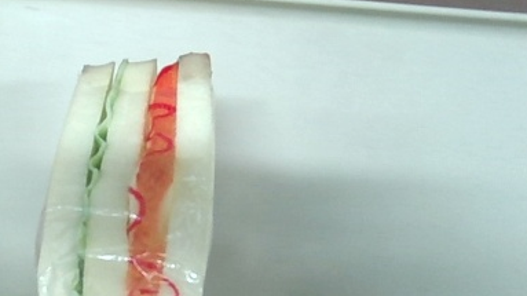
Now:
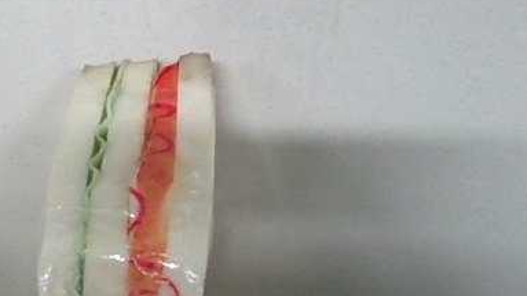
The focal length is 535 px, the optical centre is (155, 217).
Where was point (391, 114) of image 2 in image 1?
[432, 125]
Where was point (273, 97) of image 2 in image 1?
[348, 106]
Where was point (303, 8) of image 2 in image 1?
[376, 43]
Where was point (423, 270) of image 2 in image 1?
[446, 244]
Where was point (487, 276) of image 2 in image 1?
[493, 250]
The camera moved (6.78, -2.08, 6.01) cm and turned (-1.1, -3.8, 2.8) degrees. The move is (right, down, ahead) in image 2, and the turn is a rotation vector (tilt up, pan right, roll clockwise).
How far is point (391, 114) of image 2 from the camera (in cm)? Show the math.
Same point in image 1: (432, 125)
Lens distortion: small
With the camera's turn undone = (432, 125) rotated by (1.1, 3.8, -2.8) degrees = (474, 96)
Shift in x = 474 - 391 = 83 px
Pixels from centre = 474 - 155 = 319 px
Depth = (focal length × move right - pixels from centre × move ahead) / shift = (535 × 6.78 - 319 × 6.01) / 83 = (3627.3 - 1917.19) / 83 = 1710.11 / 83 = 20.6 cm
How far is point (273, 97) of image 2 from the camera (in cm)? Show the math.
Same point in image 1: (348, 106)
Lens distortion: small
With the camera's turn undone = (348, 106) rotated by (1.1, 3.8, -2.8) degrees = (384, 82)
Shift in x = 384 - 273 = 111 px
Pixels from centre = 384 - 155 = 229 px
Depth = (focal length × move right - pixels from centre × move ahead) / shift = (535 × 6.78 - 229 × 6.01) / 111 = (3627.3 - 1376.29) / 111 = 2251.01 / 111 = 20.3 cm
